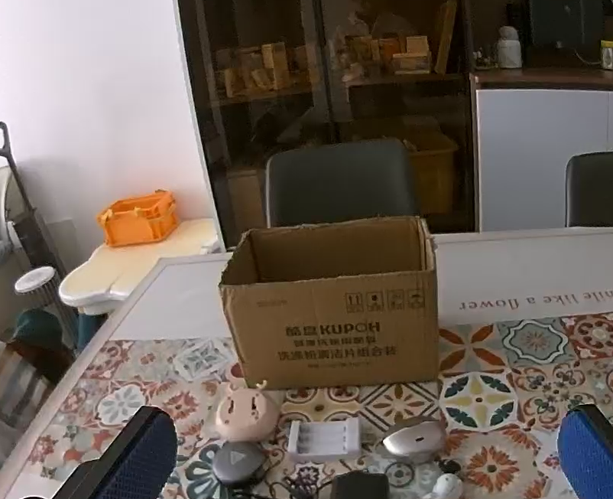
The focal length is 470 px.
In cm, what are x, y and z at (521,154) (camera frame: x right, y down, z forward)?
(59.1, -27.3, 119.8)

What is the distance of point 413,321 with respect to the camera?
0.48 m

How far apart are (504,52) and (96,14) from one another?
1592mm

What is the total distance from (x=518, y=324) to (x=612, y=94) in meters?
0.91

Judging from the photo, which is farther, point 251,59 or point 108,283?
point 108,283

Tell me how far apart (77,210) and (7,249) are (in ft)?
1.32

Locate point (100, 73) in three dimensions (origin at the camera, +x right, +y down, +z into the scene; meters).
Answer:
(-0.889, -0.743, 1.773)

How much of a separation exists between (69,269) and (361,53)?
5.750 ft

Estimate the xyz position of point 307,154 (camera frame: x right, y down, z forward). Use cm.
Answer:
(0.0, -24.6, 120.8)

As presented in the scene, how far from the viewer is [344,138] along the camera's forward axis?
4.788 feet

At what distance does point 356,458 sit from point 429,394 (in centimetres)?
12.3

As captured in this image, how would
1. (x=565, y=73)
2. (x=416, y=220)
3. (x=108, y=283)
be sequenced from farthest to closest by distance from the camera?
(x=108, y=283)
(x=565, y=73)
(x=416, y=220)

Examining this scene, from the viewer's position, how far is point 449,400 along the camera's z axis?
1.619 ft

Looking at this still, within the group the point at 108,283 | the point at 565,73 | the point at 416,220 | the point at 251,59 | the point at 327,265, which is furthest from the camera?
the point at 108,283

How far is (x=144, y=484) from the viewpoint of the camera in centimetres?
9.4

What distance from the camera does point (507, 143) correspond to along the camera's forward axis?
119.5 centimetres

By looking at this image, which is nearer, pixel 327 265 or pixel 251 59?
pixel 327 265

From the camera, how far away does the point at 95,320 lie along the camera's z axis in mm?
1588

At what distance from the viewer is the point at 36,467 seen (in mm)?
484

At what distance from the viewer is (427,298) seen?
1.541 ft

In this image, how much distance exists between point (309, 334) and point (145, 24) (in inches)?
65.22

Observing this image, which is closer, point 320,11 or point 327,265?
point 327,265

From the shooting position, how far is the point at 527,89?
1121 mm
